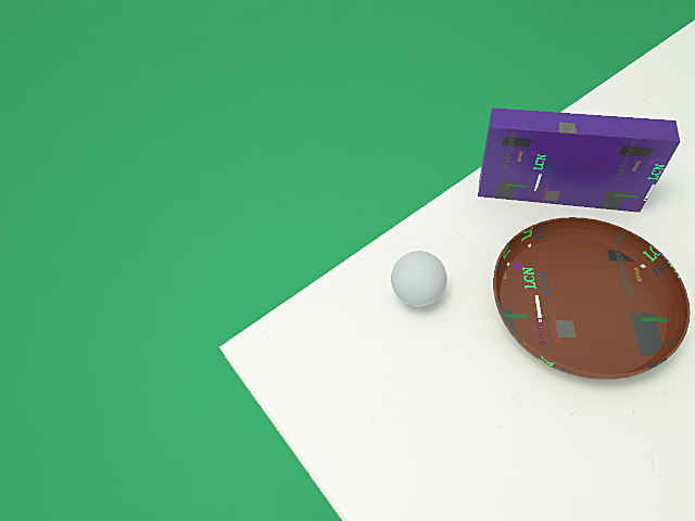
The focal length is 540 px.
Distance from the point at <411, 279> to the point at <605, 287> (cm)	15.6cm
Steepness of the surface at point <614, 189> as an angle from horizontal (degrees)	90 degrees
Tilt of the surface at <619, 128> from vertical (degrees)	90 degrees
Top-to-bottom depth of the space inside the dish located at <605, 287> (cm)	1.8cm
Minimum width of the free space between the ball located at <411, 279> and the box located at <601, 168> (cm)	9.4cm
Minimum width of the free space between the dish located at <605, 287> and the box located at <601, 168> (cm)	2.9cm
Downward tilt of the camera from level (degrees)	55 degrees
